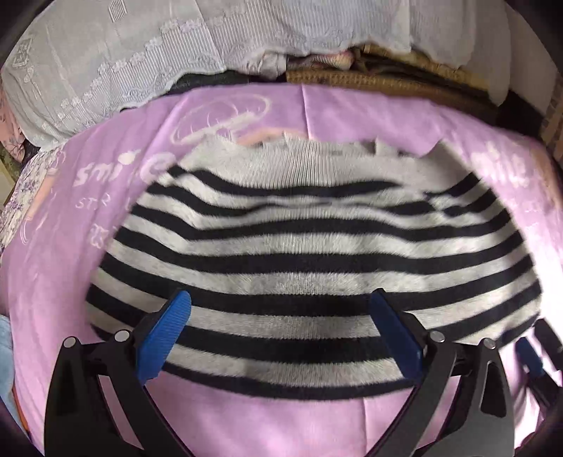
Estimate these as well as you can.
The camera depth at the brown woven mat at column 387, row 81 is 38 cm.
Along the optical axis, the black-and-white striped knit garment at column 310, row 253 is offset behind the point at column 242, row 384 by 4 cm.
Looking through the camera, the point at column 308, row 167 is about 20 cm away.
Seen from the camera, of the point at column 395, row 382 and the point at column 193, row 258 the further one is the point at column 193, row 258.
By my estimate, the point at column 241, row 353 is 11 cm from the camera.
The vector from the point at column 398, row 226 to the black-and-white striped knit garment at column 310, row 253 has a length of 8 cm.
